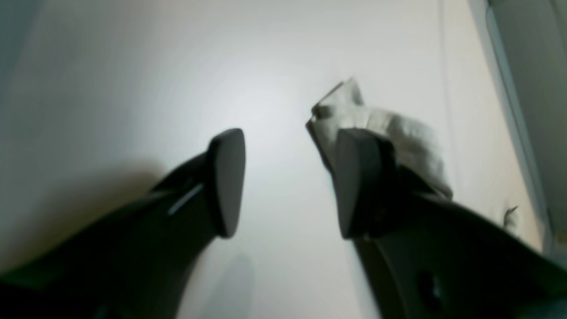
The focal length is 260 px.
- What's the distance to pixel x=259, y=2 from the camera position? Report lengths in cm.
- It's about 19.7 cm away.
- Tell me the distance from the viewpoint to pixel x=29, y=142. Report lengths in cm.
- I'd say 11.6 cm.
- what is the distance from camera to pixel x=362, y=96 minus the distance to pixel x=133, y=101
Report lengths in cm.
- By about 11.5 cm.
- Depth of pixel x=232, y=318 from the viewer? Report lengths in cm.
- That's 15.4 cm.
- Guess how far pixel x=31, y=188 is from the lens. Report lengths in cm.
- Pixel x=31, y=188 sits about 11.4 cm away.
